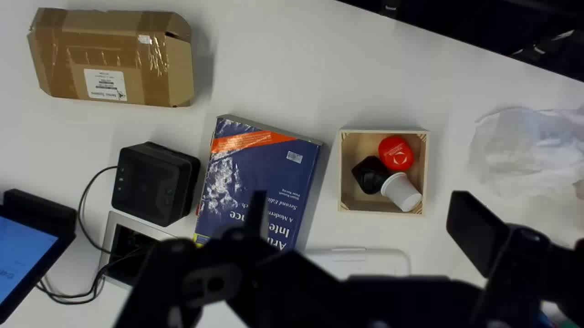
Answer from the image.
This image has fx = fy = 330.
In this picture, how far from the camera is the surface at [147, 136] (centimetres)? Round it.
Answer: Around 64 cm.
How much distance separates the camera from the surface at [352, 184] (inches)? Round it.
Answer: Around 22 in.
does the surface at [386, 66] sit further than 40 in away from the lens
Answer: No.
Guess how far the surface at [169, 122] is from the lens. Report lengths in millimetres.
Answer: Around 625 mm.
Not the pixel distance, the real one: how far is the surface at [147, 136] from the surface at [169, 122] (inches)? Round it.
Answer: Around 2 in.
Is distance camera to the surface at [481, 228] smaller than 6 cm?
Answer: No.
